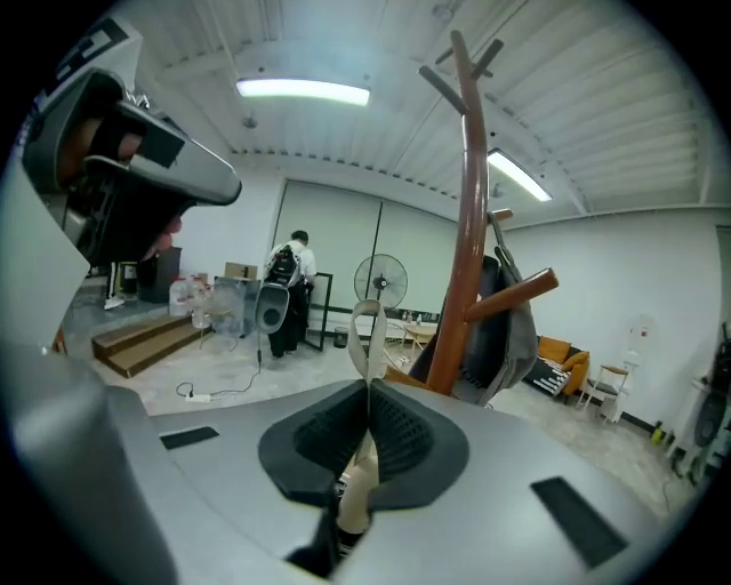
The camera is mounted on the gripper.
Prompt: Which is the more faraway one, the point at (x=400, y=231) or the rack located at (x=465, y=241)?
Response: the point at (x=400, y=231)

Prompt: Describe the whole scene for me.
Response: You are in a white-walled room with a ribbed ceiling and long bright lights, with your gripper closed on a beige strap beside a wooden coat stand that has a dark bag hanging on it. Further back, a person in a white top and dark trousers faces away near a large standing fan. Clear bottles and a long brown box sit on the left, and an orange and black seat is on the right.

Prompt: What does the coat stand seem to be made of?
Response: Reddish-brown wood

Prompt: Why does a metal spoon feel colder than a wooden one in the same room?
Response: Metal conducts heat away from the skin faster than wood does, so it feels colder even at the same temperature.

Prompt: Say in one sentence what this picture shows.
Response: A dark gripper holds a beige strap in front of a wooden coat stand, in a bright room where a person with a backpack stands near a large fan.

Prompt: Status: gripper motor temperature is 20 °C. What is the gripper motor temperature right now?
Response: My gripper motor temperature is 20 °C.

